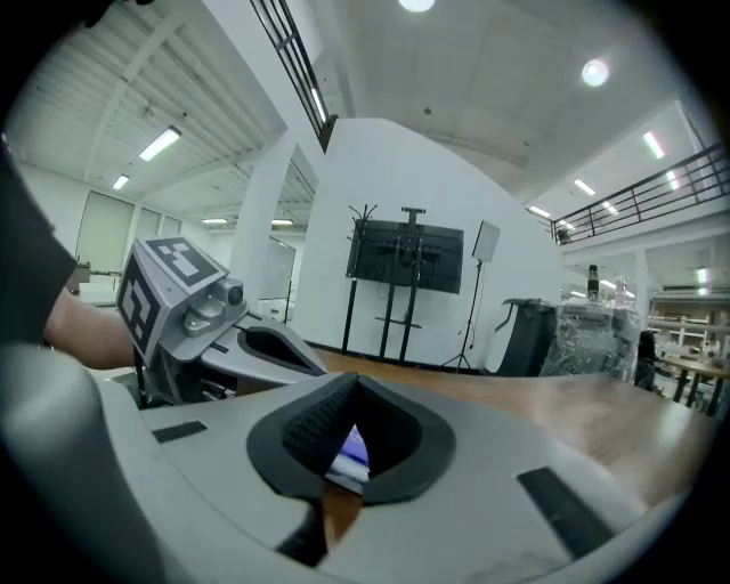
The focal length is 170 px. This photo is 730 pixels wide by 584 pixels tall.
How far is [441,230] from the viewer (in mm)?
1628

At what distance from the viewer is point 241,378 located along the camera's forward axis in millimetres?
99

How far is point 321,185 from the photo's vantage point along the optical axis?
6.900ft

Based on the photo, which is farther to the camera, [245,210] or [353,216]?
[353,216]

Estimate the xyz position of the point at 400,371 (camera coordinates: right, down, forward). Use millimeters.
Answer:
(87, 178, 346)

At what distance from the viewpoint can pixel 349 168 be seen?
2050 millimetres

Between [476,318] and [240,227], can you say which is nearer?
[240,227]

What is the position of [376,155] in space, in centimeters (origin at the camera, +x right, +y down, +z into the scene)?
(22.1, -182.4, 200.7)

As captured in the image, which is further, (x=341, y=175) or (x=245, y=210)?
(x=341, y=175)

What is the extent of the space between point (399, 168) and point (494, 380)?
8.113ft

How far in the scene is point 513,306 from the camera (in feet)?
4.64

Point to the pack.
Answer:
(353, 448)

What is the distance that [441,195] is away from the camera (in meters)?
1.94

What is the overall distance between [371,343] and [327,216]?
168.5cm

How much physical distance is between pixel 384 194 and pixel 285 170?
119.6cm

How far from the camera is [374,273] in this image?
1.72m

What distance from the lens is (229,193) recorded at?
112.74 inches

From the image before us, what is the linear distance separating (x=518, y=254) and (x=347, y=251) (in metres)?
2.35
